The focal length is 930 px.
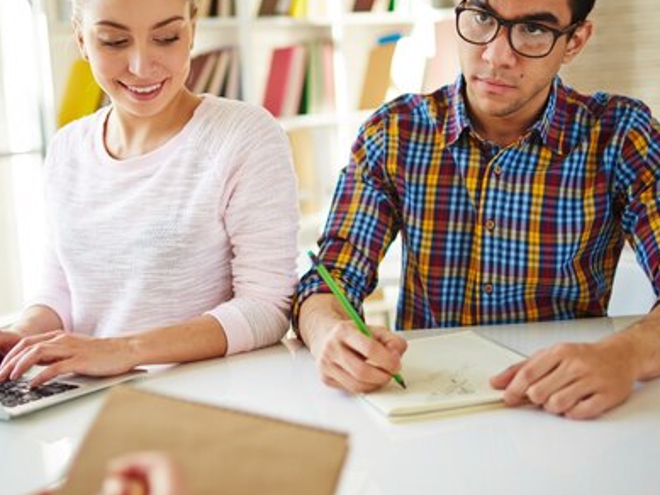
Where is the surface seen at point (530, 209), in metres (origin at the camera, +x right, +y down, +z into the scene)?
(0.37, -0.07, 1.76)

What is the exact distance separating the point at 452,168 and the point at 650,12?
2.98 metres

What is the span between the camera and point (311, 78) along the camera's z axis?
13.8 ft

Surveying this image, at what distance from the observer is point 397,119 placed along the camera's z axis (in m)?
1.84

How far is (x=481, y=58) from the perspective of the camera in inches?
66.3

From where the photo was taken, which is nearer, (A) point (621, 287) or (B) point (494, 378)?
(B) point (494, 378)

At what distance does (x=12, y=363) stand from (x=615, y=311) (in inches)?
47.4

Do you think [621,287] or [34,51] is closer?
[621,287]

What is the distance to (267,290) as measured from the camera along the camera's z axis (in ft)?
5.22

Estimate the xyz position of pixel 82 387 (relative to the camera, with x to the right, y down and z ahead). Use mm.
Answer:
(-357, 202, 1326)

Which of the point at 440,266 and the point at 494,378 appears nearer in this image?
the point at 494,378

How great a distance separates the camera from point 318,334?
144 centimetres

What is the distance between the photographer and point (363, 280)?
1.74 m

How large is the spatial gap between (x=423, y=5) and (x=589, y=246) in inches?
116

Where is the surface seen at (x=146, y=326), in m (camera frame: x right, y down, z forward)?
(-0.33, 0.14, 1.65)

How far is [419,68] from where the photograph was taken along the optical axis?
444 cm

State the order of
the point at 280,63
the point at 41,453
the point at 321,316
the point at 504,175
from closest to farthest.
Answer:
the point at 41,453 → the point at 321,316 → the point at 504,175 → the point at 280,63

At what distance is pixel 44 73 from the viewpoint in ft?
12.1

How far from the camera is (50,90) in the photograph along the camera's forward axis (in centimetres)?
370

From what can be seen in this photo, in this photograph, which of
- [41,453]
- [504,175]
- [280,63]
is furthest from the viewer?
[280,63]

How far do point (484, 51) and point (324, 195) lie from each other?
276 centimetres

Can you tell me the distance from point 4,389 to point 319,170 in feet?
10.5

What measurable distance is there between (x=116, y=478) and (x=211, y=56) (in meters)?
3.50
